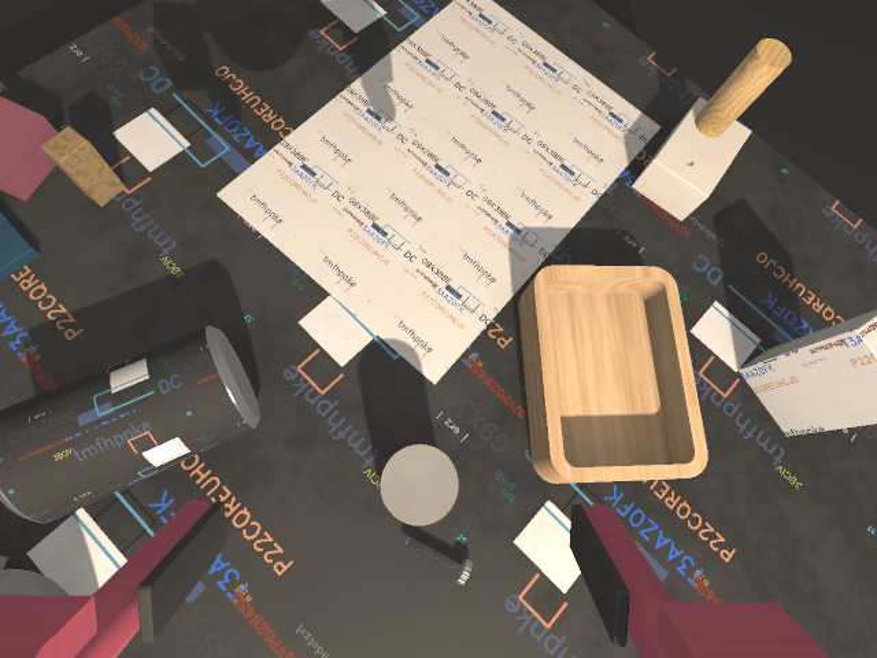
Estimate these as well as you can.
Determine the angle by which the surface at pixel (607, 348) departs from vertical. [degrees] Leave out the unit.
90

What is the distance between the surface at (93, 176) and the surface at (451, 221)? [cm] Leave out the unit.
24

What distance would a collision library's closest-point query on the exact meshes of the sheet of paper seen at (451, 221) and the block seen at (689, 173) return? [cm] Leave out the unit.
1

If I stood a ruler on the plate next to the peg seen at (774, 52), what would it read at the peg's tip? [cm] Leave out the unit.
7

